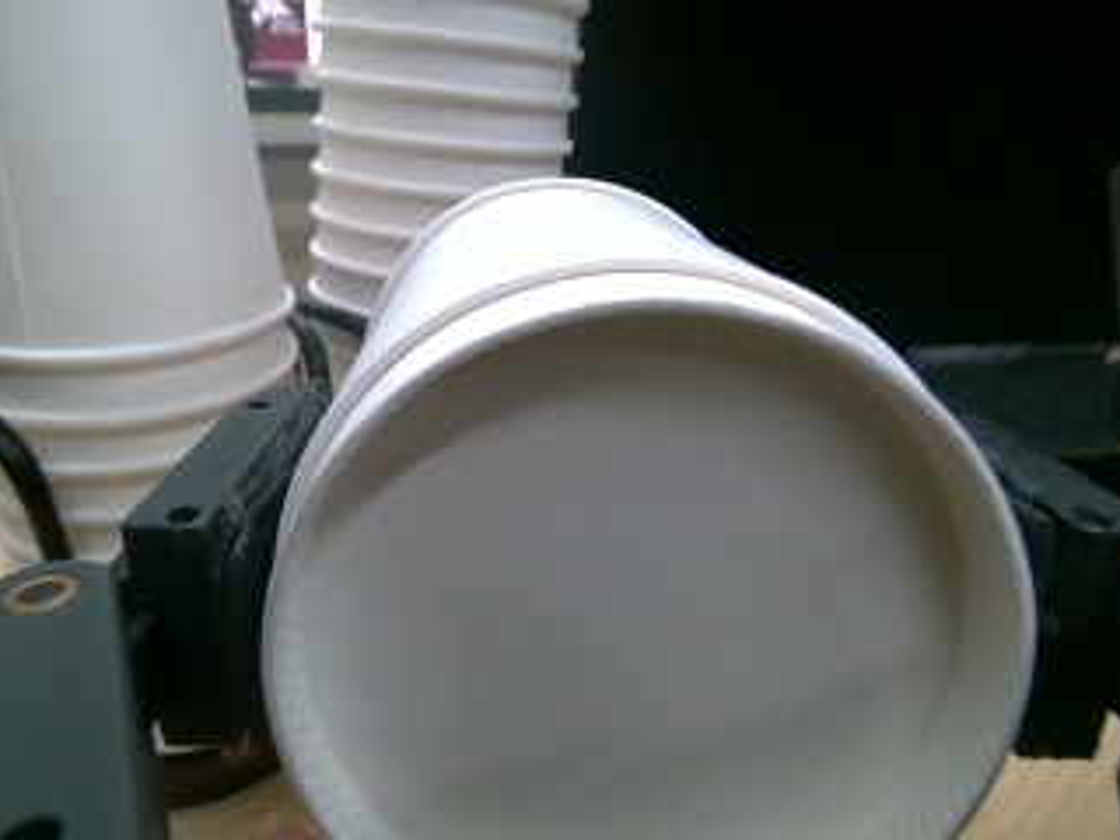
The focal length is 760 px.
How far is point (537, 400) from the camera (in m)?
0.07
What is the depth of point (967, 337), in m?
1.10
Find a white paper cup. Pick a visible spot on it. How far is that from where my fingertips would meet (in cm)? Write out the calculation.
Where the fingertips would meet: pixel (578, 471), depth: about 11.4 cm
White paper cup: pixel (652, 554), depth: about 7.0 cm
Forward = object depth - fingertip depth = 7.0 - 11.4 = -4.4 cm
Right of the fingertips: about 0.3 cm
Down from the fingertips: about 0.5 cm
Straight-line distance = sqrt(forward^2 + right^2 + down^2) = sqrt((-4.4)^2 + 0.3^2 + 0.5^2) = 4.4 cm
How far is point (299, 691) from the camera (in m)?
0.07
